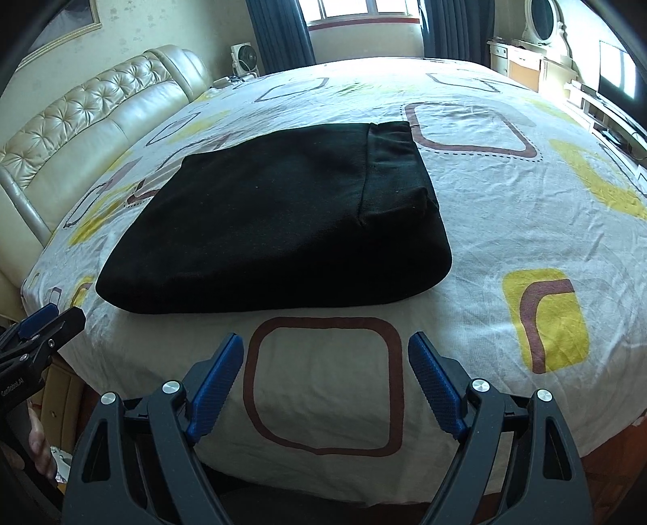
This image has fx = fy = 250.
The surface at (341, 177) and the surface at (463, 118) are 35 centimeters apart.
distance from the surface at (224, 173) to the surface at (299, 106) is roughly 38 centimeters
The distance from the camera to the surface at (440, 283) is 16 centimeters.
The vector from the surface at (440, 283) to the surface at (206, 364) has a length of 15 centimeters.
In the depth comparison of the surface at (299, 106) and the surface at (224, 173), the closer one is the surface at (224, 173).
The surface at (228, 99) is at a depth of 85 centimeters.
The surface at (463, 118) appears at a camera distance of 33 centimeters.
